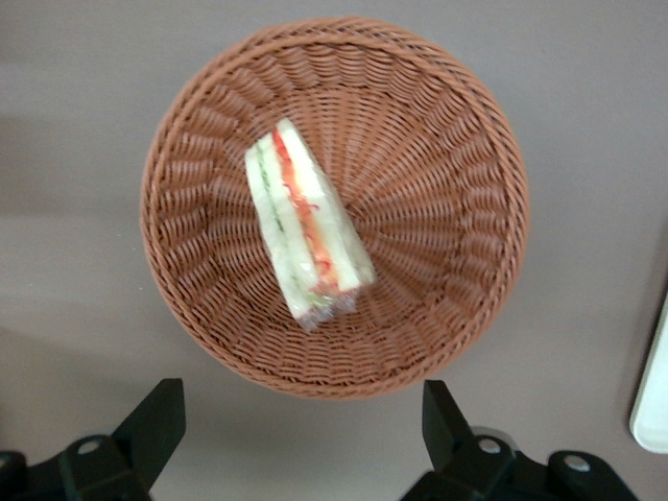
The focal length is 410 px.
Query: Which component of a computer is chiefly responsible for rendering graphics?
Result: The graphics processing unit (GPU)
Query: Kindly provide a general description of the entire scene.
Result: A wrapped sandwich rests inside a round, reddish-brown woven basket on a plain grey surface. Two black gripper fingers are visible along the lower edge, and part of a pale object appears at the right edge.
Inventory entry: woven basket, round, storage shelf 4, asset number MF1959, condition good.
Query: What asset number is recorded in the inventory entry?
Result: MF1959
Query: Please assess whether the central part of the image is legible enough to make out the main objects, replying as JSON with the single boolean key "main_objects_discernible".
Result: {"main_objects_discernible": true}
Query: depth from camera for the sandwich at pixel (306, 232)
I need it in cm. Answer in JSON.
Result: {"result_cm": 25.7}
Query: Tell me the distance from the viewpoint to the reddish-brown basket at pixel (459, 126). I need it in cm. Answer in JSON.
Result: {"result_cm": 30.0}
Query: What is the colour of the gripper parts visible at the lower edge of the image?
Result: The gripper parts are black.
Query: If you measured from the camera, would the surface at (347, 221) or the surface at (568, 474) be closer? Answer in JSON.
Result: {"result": "surface at (568, 474)"}
